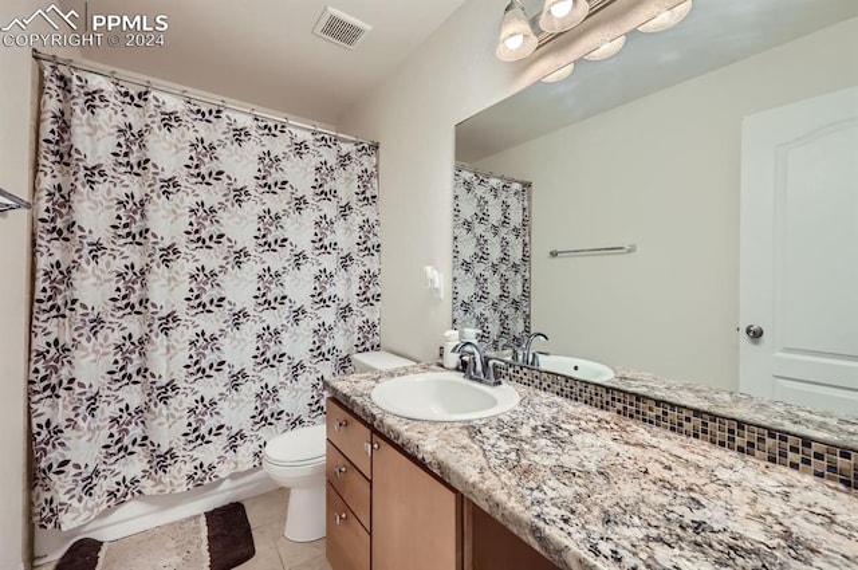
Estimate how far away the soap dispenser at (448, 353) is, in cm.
154.0
